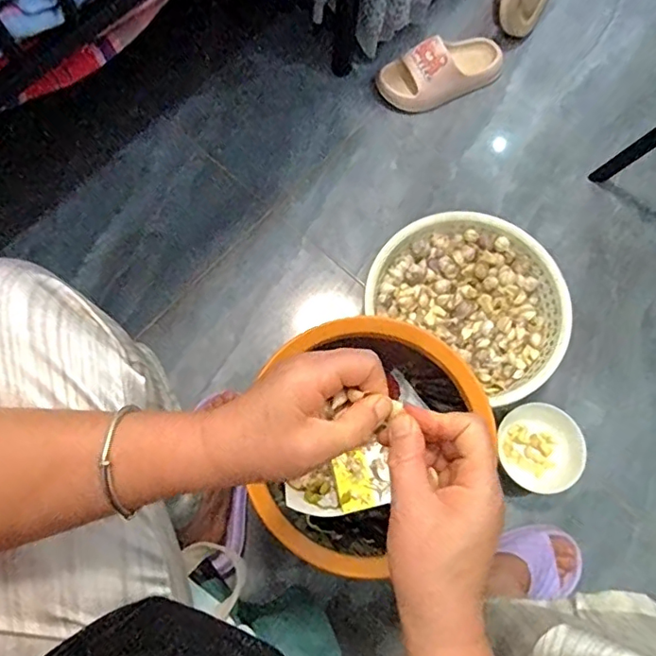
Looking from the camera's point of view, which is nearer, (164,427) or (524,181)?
(164,427)

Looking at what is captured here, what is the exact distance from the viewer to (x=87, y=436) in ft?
1.088

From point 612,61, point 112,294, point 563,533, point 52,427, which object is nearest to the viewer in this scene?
point 52,427

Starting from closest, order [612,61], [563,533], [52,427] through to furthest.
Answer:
1. [52,427]
2. [563,533]
3. [612,61]

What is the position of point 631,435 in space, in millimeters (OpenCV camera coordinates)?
(459, 162, 820)

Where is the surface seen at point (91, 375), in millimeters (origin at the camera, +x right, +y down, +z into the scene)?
(-178, 36, 408)

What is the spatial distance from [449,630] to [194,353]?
666mm

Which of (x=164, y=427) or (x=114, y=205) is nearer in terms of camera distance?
(x=164, y=427)

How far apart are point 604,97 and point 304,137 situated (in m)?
0.558

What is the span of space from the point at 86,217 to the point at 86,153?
0.115 meters

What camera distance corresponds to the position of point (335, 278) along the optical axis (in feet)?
2.961

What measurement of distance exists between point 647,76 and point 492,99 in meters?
0.308

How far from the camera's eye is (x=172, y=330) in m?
0.885

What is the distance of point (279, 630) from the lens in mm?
545

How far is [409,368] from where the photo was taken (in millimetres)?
663

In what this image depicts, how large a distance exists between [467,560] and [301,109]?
0.890 m

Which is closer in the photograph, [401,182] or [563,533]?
[563,533]

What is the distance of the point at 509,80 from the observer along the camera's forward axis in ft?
3.311

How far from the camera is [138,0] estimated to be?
22.03 inches

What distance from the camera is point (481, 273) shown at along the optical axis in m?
0.818

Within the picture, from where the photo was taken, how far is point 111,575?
40.7cm

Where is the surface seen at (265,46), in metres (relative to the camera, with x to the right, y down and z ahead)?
(-0.116, -0.517, 0.997)

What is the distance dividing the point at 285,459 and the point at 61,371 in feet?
0.624
